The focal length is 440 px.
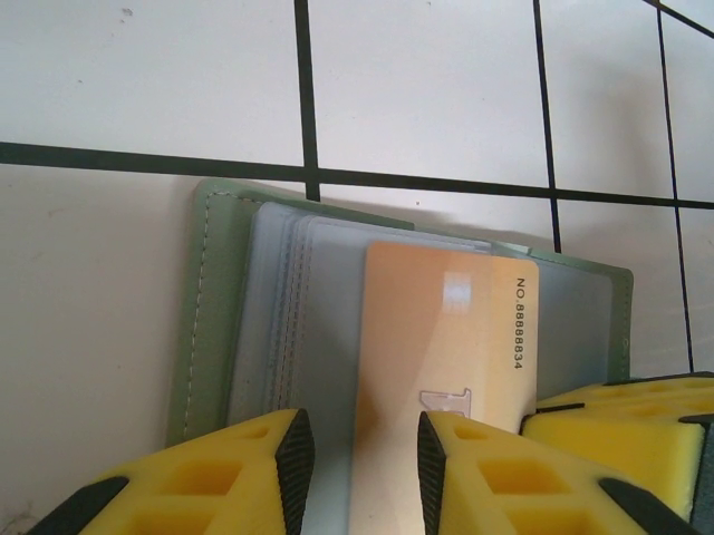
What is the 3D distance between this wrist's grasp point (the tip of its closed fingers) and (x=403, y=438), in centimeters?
1.6

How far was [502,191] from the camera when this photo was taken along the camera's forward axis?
14.9 cm

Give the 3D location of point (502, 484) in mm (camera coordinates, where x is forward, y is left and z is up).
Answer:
(71, -24, -35)

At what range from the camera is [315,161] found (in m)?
0.112

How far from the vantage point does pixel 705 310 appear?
0.225 meters

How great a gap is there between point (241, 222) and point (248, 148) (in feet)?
0.062

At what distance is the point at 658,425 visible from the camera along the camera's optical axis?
0.096 metres

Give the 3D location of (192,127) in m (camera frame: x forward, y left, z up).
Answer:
(0.097, 0.036, 0.031)

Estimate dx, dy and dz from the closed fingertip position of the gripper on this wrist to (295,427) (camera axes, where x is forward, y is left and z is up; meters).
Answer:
(-0.009, 0.013, 0.004)

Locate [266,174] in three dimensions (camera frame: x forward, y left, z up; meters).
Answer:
(0.105, 0.021, 0.023)

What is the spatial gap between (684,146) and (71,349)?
27.5 cm

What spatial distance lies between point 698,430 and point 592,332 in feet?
0.216

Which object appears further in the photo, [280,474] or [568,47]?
[568,47]

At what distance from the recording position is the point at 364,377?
0.331 feet

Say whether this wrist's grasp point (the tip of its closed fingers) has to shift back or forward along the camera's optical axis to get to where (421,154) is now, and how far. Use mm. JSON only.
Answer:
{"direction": "forward", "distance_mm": 37}

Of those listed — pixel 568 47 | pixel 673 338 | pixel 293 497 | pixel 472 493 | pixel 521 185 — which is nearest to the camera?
pixel 472 493

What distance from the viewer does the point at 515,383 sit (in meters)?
0.119

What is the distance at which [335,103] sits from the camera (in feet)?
0.382

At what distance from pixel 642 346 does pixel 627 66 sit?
12.6cm

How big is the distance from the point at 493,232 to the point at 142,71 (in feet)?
0.357

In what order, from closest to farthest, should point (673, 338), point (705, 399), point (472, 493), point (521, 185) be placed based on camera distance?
point (472, 493)
point (705, 399)
point (521, 185)
point (673, 338)

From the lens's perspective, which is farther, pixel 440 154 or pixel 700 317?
pixel 700 317

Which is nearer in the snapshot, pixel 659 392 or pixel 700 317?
pixel 659 392

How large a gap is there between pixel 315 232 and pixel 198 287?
0.090 feet

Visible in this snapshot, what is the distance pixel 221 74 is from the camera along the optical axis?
0.101 m

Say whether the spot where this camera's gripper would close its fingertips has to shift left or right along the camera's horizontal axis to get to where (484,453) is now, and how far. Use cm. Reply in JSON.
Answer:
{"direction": "right", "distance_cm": 2.0}

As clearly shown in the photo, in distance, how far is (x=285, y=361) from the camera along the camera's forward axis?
0.306ft
